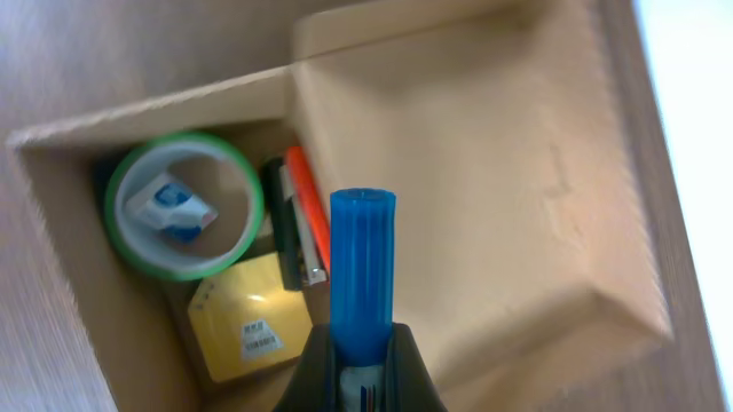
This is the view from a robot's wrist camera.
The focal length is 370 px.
3D dist the point at 420,230 to the point at 156,25	240 mm
depth of the point at 616,21	334 mm
estimated depth of the point at 222,347	263 mm
depth to the point at 156,25	266 mm
distance from camera to the point at 654,183	344 mm
lens-to-point at 226,72 distance	276 mm
